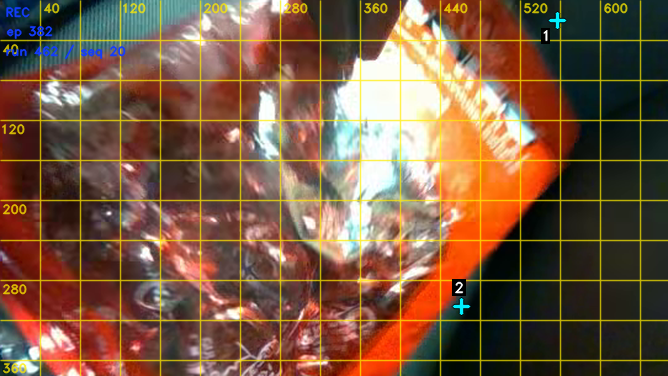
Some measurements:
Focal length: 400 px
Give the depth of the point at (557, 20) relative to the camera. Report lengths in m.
0.129

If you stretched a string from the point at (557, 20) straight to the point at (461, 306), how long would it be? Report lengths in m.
0.103

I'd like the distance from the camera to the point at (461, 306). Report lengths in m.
0.137

